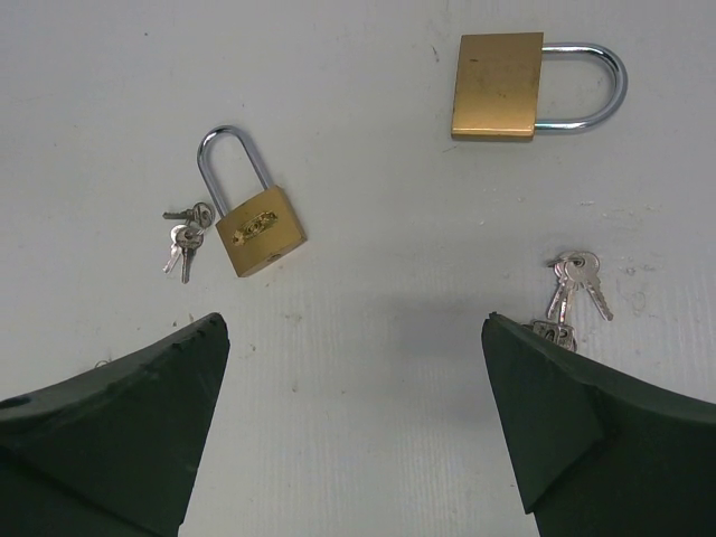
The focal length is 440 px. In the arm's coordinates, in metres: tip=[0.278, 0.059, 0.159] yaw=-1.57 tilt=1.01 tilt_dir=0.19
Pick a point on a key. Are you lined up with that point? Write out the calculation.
Key: at (583, 273)
Going straight down, the gripper lands at: (420, 319)
Error right in the image ≈ 0.098 m
Error up in the image ≈ 0.027 m
Image right, in the arm's axes = (cos(yaw), sin(yaw)) = (cos(-1.57), sin(-1.57)) = (0.001, -1.000)
Image up, in the arm's axes = (-sin(yaw), cos(yaw)) = (1.000, 0.001)
Move = error right × image right + error up × image up = 0.098 × (0.001, -1.000) + 0.027 × (1.000, 0.001) = (0.027, -0.098) m
New position = tip + move = (0.278, 0.059) + (0.027, -0.098) = (0.305, -0.039) m
Distance to move = √(0.027² + (-0.098)²) = 0.102 m
Lined up (within 0.02 m)? 0.102 ≥ 0.02, so no
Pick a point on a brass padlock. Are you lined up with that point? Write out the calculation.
Brass padlock: at (262, 229)
Going straight down, the gripper lands at: (420, 319)
Error right in the image ≈ -0.108 m
Error up in the image ≈ 0.062 m
Image right, in the arm's axes = (cos(yaw), sin(yaw)) = (cos(-1.57), sin(-1.57)) = (0.001, -1.000)
Image up, in the arm's axes = (-sin(yaw), cos(yaw)) = (1.000, 0.001)
Move = error right × image right + error up × image up = -0.108 × (0.001, -1.000) + 0.062 × (1.000, 0.001) = (0.062, 0.108) m
New position = tip + move = (0.278, 0.059) + (0.062, 0.108) = (0.340, 0.167) m
Distance to move = √(0.062² + 0.108²) = 0.125 m
Lined up (within 0.02 m)? 0.125 ≥ 0.02, so no
